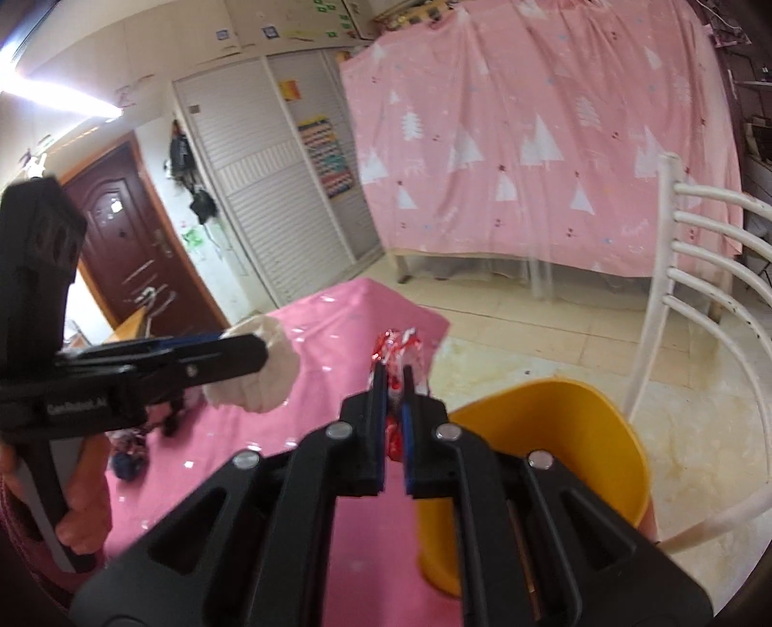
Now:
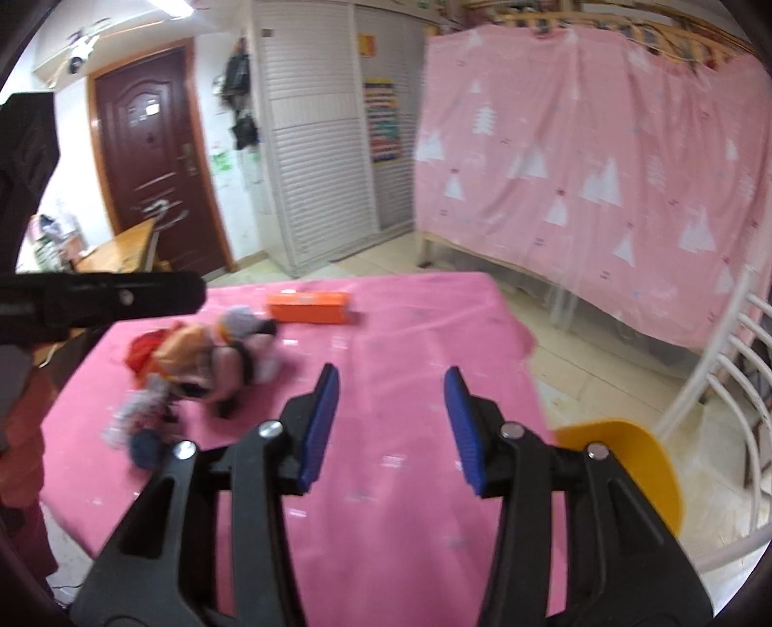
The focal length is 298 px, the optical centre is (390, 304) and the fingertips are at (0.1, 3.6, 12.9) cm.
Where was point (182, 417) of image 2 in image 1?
[149, 443]
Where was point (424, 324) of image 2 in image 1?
[300, 338]
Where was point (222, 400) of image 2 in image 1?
[165, 424]
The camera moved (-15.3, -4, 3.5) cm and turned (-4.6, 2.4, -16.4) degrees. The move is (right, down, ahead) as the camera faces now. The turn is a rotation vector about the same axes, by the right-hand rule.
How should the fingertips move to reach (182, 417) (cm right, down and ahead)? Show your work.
Same point in image 1: (149, 443)
Lens distortion: too large to triangulate
Depth ≈ 20.0 cm
Right of the camera ≈ -18.4 cm
Down from the camera ≈ 10.0 cm
Offset = (right, down, depth) - fingertips = (-18.4, 10.0, 20.0) - (0.1, 3.6, 12.9) = (-18.5, 6.4, 7.1) cm
Between the fingers? no
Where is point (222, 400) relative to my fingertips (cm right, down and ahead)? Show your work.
Same point in image 1: (165, 424)
Lens distortion: too large to triangulate
Depth ≈ 20.5 cm
Right of the camera ≈ -13.7 cm
Down from the camera ≈ 7.8 cm
Offset = (right, down, depth) - fingertips = (-13.7, 7.8, 20.5) - (0.1, 3.6, 12.9) = (-13.8, 4.2, 7.6) cm
Between the fingers? no
